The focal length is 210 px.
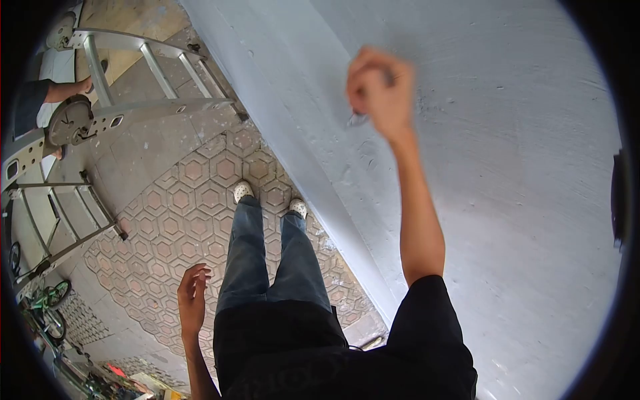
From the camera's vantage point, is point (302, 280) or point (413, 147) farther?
point (302, 280)

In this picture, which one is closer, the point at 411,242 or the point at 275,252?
the point at 411,242

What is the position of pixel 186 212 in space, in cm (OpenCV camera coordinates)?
(-78.2, 6.8, 107.1)

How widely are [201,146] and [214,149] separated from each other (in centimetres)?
7.8

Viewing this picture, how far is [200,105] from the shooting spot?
650mm

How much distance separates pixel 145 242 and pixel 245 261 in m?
0.989

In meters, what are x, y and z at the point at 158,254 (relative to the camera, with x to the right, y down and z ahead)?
(-1.063, 0.359, 1.064)

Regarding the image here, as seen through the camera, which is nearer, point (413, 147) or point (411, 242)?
point (413, 147)

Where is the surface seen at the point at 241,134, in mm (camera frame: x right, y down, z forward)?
(-411, -375, 1058)

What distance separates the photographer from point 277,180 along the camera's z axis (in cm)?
119.9

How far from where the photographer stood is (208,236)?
116.3cm

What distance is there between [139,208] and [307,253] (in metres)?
1.131

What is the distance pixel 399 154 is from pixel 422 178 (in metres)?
0.051

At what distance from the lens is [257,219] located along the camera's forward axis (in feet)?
3.260

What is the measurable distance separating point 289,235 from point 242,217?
0.267 metres

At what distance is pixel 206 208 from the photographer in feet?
3.659

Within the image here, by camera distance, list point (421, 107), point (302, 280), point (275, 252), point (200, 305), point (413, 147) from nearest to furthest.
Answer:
point (413, 147), point (421, 107), point (200, 305), point (302, 280), point (275, 252)

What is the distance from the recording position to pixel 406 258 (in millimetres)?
299

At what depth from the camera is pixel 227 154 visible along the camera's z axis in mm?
1080

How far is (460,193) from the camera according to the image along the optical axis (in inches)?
11.28

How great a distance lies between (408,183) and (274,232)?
1.119 m

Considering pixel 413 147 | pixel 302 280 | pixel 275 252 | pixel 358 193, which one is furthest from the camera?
pixel 275 252

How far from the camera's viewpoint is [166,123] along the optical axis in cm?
87.7
